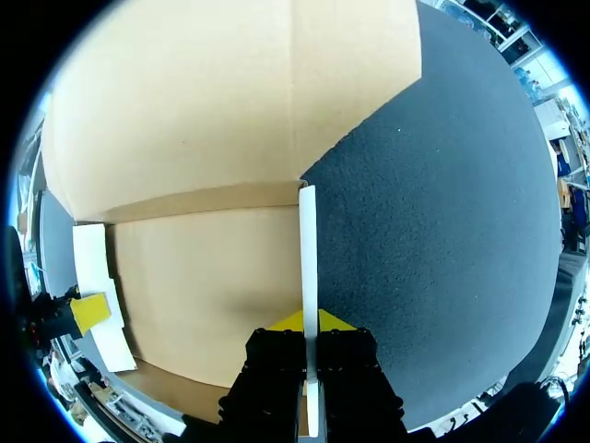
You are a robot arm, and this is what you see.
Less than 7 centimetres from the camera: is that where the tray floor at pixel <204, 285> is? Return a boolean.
false
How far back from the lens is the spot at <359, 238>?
10.4 centimetres
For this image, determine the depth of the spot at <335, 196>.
10.4 centimetres
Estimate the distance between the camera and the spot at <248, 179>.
9.8 centimetres
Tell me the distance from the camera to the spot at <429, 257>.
10.6 centimetres
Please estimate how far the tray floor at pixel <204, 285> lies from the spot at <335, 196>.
9.0 centimetres
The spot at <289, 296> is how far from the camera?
9.9 centimetres
